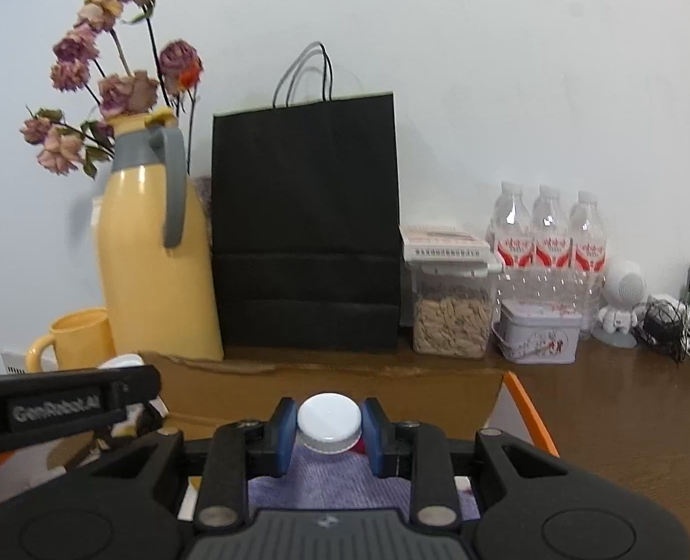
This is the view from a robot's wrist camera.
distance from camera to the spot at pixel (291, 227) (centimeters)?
~47.0 cm

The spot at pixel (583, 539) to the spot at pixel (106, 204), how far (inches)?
~18.0 in

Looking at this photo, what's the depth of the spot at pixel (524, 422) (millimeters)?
~203 mm

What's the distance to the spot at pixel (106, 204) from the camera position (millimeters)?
~354 mm

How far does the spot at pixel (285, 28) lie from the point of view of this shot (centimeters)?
~50.4 cm

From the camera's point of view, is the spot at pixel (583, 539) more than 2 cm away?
yes

